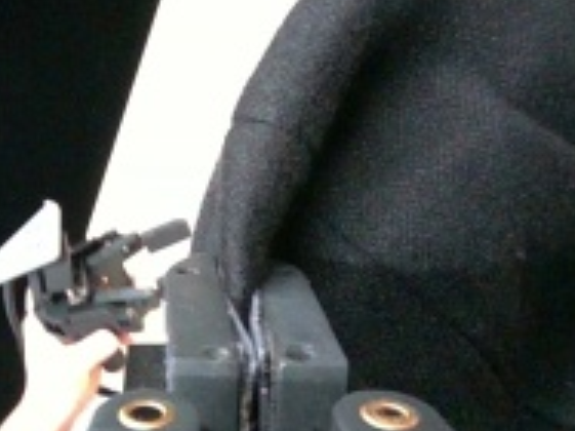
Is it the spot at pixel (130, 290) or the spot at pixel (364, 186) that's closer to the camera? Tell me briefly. That would be the spot at pixel (364, 186).
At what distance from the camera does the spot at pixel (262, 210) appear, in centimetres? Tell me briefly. Estimated at 10.8 cm.
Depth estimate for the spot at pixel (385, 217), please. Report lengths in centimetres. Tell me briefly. I'd estimate 13.6 cm.
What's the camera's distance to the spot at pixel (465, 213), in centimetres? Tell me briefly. Somewhere near 13.7 cm.
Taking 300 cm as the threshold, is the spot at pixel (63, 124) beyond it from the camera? No.
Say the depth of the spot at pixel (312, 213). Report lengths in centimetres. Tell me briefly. Around 13.8 cm.
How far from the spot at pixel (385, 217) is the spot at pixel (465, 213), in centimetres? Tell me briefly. approx 1.5 cm
